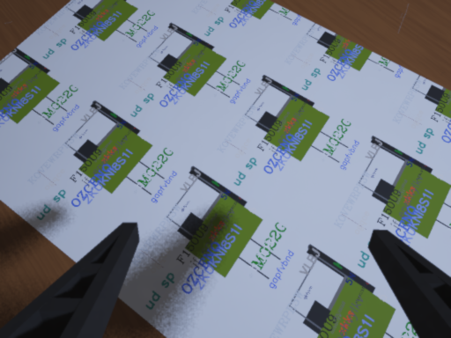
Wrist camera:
horizontal and vertical gripper correction for the spot at column 389, row 305: Right by 7.0 centimetres and down by 6.0 centimetres.
the spot at column 214, row 81 vertical misalignment, end effector frame: Up by 3.1 centimetres.
planar gripper move to the spot at column 3, row 93: Left by 15.2 centimetres and up by 2.5 centimetres.
forward gap from the jaw tips along the approach axis to the sheet of paper near column 228, row 162: 7.5 centimetres.
remaining stroke from the fingertips to the spot at column 214, row 81: 11.4 centimetres.
forward gap from the jaw tips along the approach axis to the spot at column 389, row 305: 2.2 centimetres.
the spot at column 3, row 93 approach-axis distance ahead of gripper: 10.6 centimetres.
the spot at column 214, row 81 left-right relation to gripper: Left.
